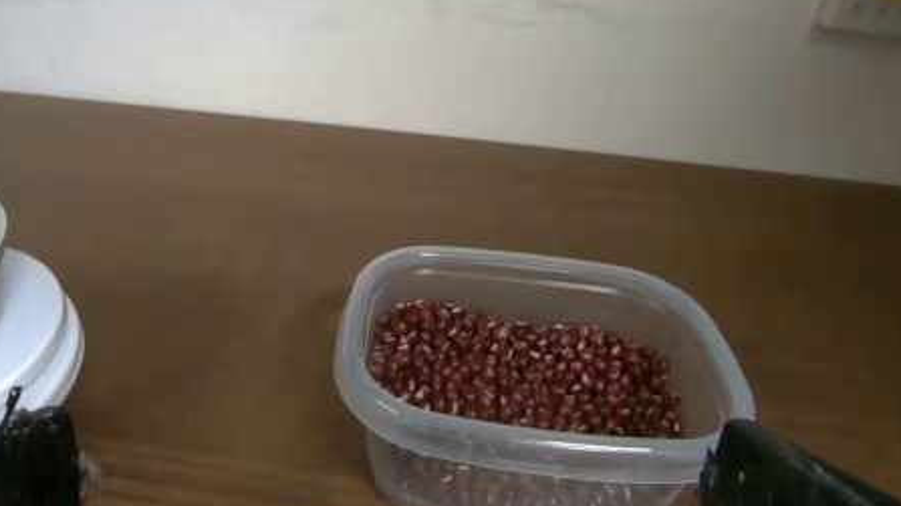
Question: Exercise: find the lateral displacement from the fingertips to the bowl seen at (512,478). Measure in inches.
Answer: Right: 1.6 in

Question: How far forward of the tool tip is the bowl seen at (512,478), along the tool axis in inches?
Answer: 4.3 in

Question: Teleop check: in the wrist view, should I jog up or down to line up with the bowl seen at (512,478), and how far in inches?
Answer: Down: 4.8 in

